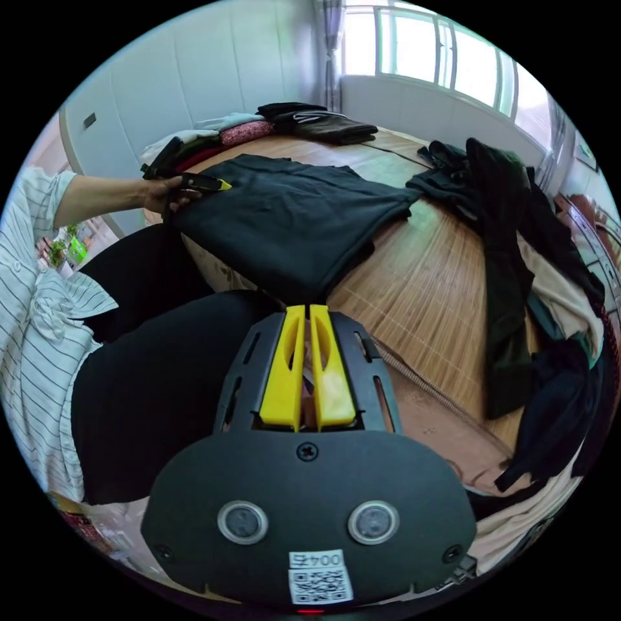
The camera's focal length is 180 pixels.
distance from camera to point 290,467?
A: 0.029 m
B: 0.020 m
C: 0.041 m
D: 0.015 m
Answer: C
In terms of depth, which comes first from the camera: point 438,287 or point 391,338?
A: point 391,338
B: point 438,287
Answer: A
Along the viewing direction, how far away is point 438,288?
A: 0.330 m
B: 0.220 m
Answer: B
